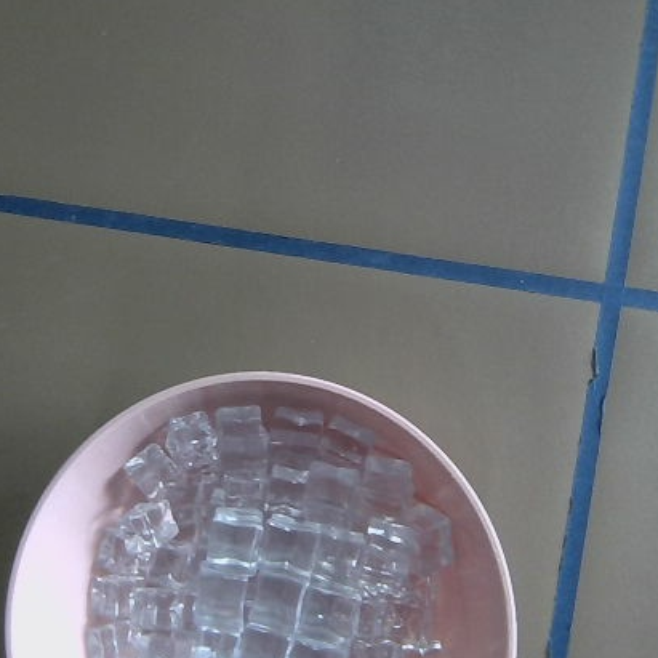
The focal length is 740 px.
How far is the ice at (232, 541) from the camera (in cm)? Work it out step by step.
True span ~ 2.8 cm
Edge pixels: (228, 569), (239, 507)
Span in the image = sqrt((239 - 228)**2 + (569 - 507)**2) = 63 px
Distance = focal length * true span / span in the image = 740 * 2.8 / 63 = 32.9 cm
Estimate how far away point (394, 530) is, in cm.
33.2
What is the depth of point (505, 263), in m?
0.389
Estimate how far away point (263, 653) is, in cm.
33.0
